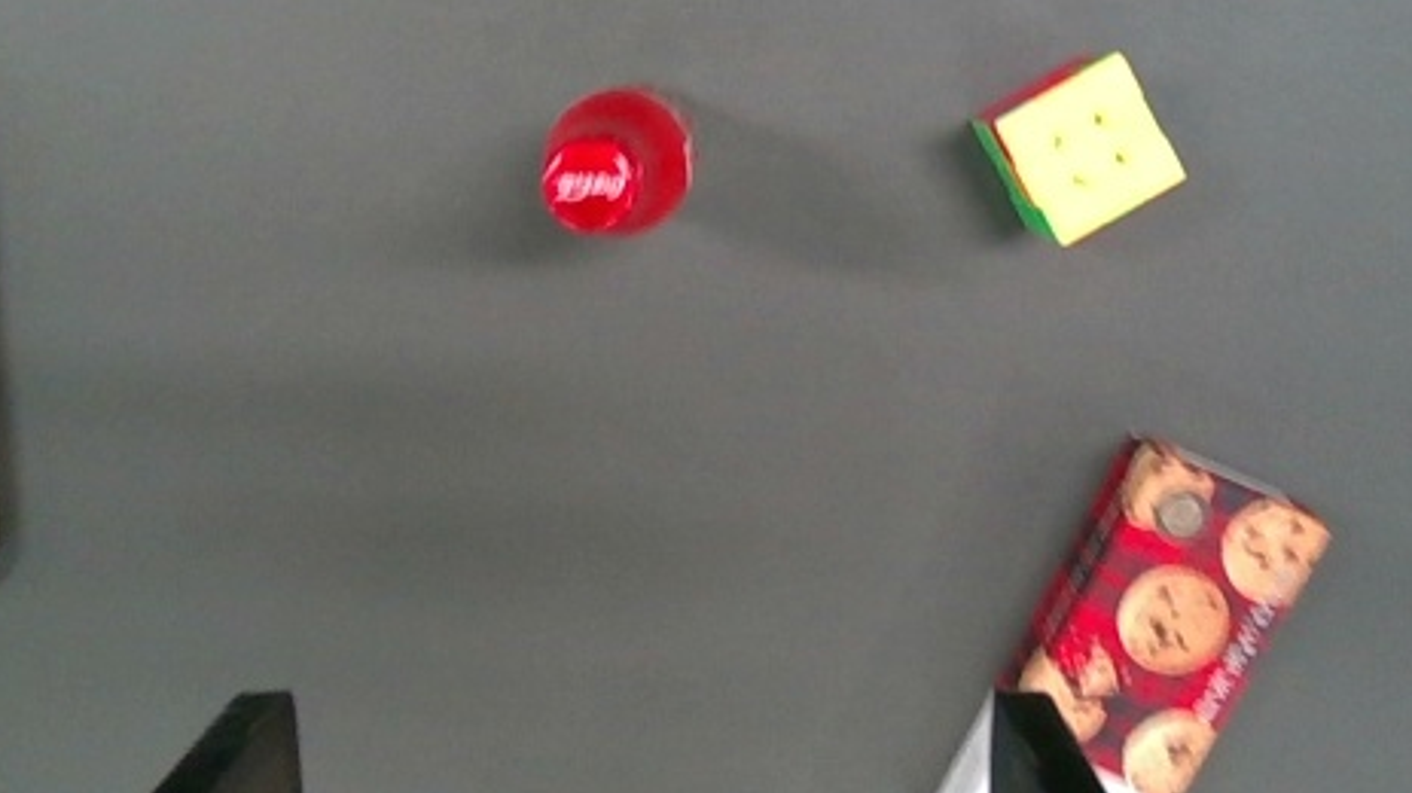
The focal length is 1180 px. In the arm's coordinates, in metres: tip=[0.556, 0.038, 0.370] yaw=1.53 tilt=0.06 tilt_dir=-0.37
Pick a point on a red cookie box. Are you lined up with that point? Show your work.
Red cookie box: at (1157, 620)
Going straight down, the gripper lands at: (704, 271)
Gap right in the image ≈ 0.197 m
Gap up in the image ≈ -0.154 m
Image right, in the arm's axes = (cos(yaw), sin(yaw)) = (cos(1.53), sin(1.53)) = (0.041, 0.999)
Image up, in the arm's axes = (-sin(yaw), cos(yaw)) = (-0.999, 0.041)
Move = gap right × image right + gap up × image up = 0.197 × (0.041, 0.999) + (-0.154) × (-0.999, 0.041) = (0.162, 0.190) m
New position = tip + move = (0.556, 0.038) + (0.162, 0.190) = (0.718, 0.228) m
Length of the move = √(0.162² + 0.190²) = 0.250 m
Lined up (within 0.02 m)? 0.250 ≥ 0.02, so no
